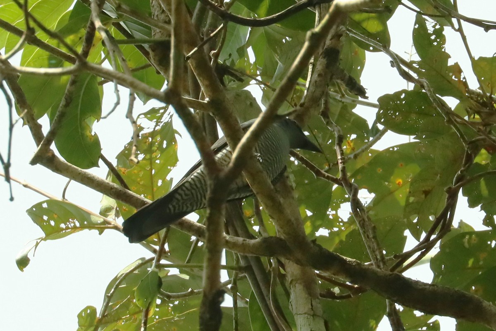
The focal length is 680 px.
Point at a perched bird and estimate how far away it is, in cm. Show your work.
Location: (196, 178)
Opposite edges: (124, 233), (301, 131)
Apparent size = √((301 - 124)² + (233 - 131)²) = 204 px
Physical size ≈ 25.3 cm
Distance = focal length × physical size / apparent size = 680 × 25.3 / 204 = 84.3 cm
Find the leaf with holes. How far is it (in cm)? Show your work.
Location: (63, 219)
Opposite edges: (27, 214), (111, 226)
Apparent size = √((111 - 27)² + (226 - 214)²) = 85 px
Physical size ≈ 10.7 cm
Distance = focal length × physical size / apparent size = 680 × 10.7 / 85 = 85.6 cm
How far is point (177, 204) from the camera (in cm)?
80.9
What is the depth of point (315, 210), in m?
0.847
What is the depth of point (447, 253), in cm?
75.8
